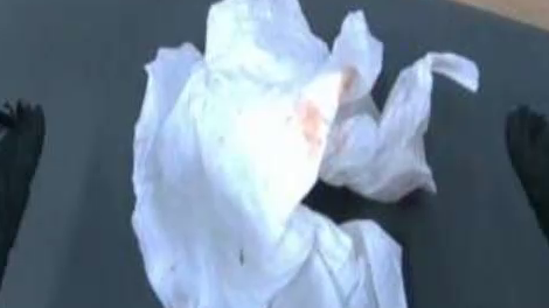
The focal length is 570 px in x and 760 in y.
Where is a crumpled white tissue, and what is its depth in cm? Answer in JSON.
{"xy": [284, 254], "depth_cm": 11.1}
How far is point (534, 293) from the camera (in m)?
0.141
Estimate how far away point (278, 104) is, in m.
0.112
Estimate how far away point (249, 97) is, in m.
0.117
